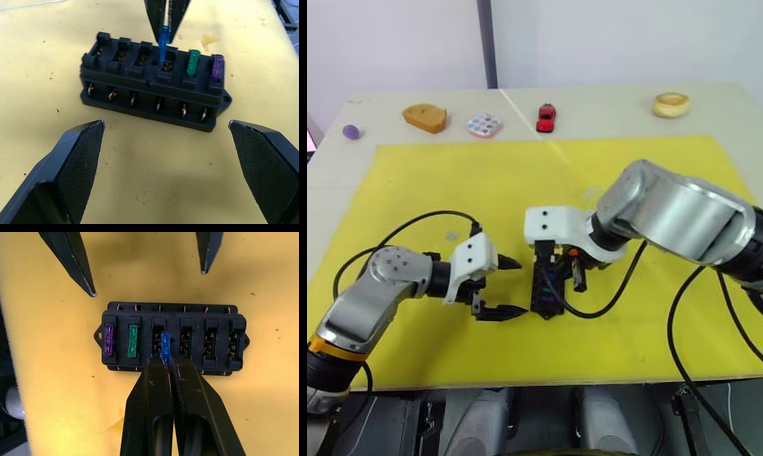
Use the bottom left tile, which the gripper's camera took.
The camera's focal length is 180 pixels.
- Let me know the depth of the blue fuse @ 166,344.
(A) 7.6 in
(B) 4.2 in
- B
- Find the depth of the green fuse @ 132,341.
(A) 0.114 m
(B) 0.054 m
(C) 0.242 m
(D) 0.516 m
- A
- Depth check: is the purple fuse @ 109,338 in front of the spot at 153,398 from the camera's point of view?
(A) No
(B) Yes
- A
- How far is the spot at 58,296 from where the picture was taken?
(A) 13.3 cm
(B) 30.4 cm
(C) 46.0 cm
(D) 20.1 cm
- A
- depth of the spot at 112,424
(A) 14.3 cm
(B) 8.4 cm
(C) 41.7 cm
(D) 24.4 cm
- A
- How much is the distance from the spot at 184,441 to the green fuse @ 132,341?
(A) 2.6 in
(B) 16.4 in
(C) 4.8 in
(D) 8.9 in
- A
